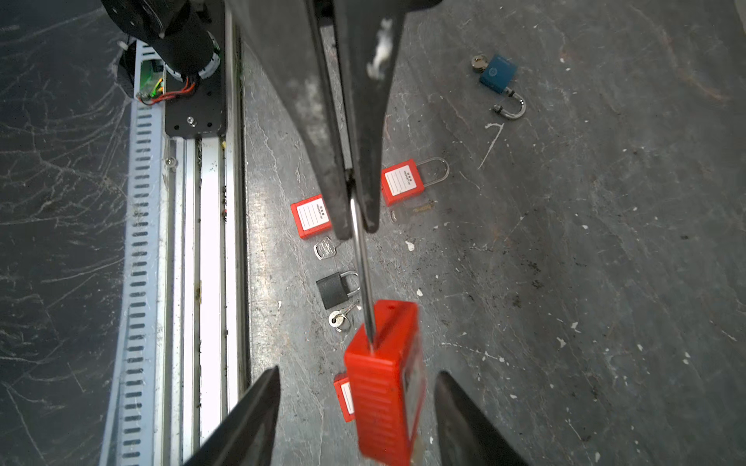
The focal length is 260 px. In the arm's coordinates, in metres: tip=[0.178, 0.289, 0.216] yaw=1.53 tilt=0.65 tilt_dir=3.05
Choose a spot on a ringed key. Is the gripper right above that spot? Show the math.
Ringed key: at (339, 320)
Spot straight below the gripper: (353, 382)
Error right in the picture ~ -0.009 m
Error up in the picture ~ -0.004 m
Picture right, in the arm's axes = (cos(yaw), sin(yaw)) = (cos(1.53), sin(1.53)) = (0.041, 0.999)
Picture up, in the arm's axes = (-sin(yaw), cos(yaw)) = (-0.999, 0.041)
Move = error right * picture right + error up * picture up = -0.009 * (0.041, 0.999) + (-0.004) * (-0.999, 0.041) = (0.004, -0.009) m
Goal = tip + move = (0.178, 0.289) + (0.004, -0.009) = (0.182, 0.280) m
Distance to move = sqrt(0.004**2 + (-0.009)**2) = 0.010 m
Lined up (within 0.02 m)? 0.010 < 0.02, so yes
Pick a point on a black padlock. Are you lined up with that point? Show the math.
Black padlock: at (333, 288)
Spot straight below the gripper: (353, 382)
Error right in the picture ~ -0.015 m
Error up in the picture ~ 0.029 m
Picture right, in the arm's axes = (cos(yaw), sin(yaw)) = (cos(1.53), sin(1.53)) = (0.041, 0.999)
Picture up, in the arm's axes = (-sin(yaw), cos(yaw)) = (-0.999, 0.041)
Move = error right * picture right + error up * picture up = -0.015 * (0.041, 0.999) + 0.029 * (-0.999, 0.041) = (-0.030, -0.014) m
Goal = tip + move = (0.178, 0.289) + (-0.030, -0.014) = (0.148, 0.275) m
Distance to move = sqrt((-0.030)**2 + (-0.014)**2) = 0.033 m
Lined up (within 0.02 m)? 0.033 >= 0.02, so no
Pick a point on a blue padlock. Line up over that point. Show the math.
Blue padlock: at (497, 73)
Spot straight below the gripper: (353, 382)
Error right in the picture ~ 0.193 m
Error up in the picture ~ 0.283 m
Picture right, in the arm's axes = (cos(yaw), sin(yaw)) = (cos(1.53), sin(1.53)) = (0.041, 0.999)
Picture up, in the arm's axes = (-sin(yaw), cos(yaw)) = (-0.999, 0.041)
Move = error right * picture right + error up * picture up = 0.193 * (0.041, 0.999) + 0.283 * (-0.999, 0.041) = (-0.275, 0.204) m
Goal = tip + move = (0.178, 0.289) + (-0.275, 0.204) = (-0.097, 0.493) m
Distance to move = sqrt((-0.275)**2 + 0.204**2) = 0.342 m
Already lined up (within 0.02 m)? 0.342 >= 0.02, so no
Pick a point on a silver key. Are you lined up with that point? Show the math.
Silver key: at (323, 249)
Spot straight below the gripper: (353, 382)
Error right in the picture ~ -0.028 m
Error up in the picture ~ 0.072 m
Picture right, in the arm's axes = (cos(yaw), sin(yaw)) = (cos(1.53), sin(1.53)) = (0.041, 0.999)
Picture up, in the arm's axes = (-sin(yaw), cos(yaw)) = (-0.999, 0.041)
Move = error right * picture right + error up * picture up = -0.028 * (0.041, 0.999) + 0.072 * (-0.999, 0.041) = (-0.073, -0.025) m
Goal = tip + move = (0.178, 0.289) + (-0.073, -0.025) = (0.105, 0.264) m
Distance to move = sqrt((-0.073)**2 + (-0.025)**2) = 0.077 m
Lined up (within 0.02 m)? 0.077 >= 0.02, so no
